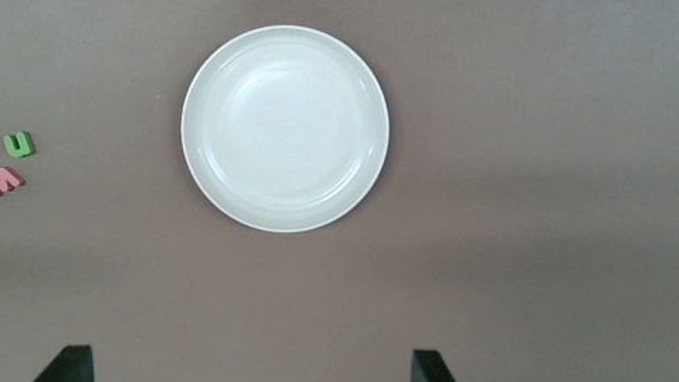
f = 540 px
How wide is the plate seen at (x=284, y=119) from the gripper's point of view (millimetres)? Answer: 197 mm.
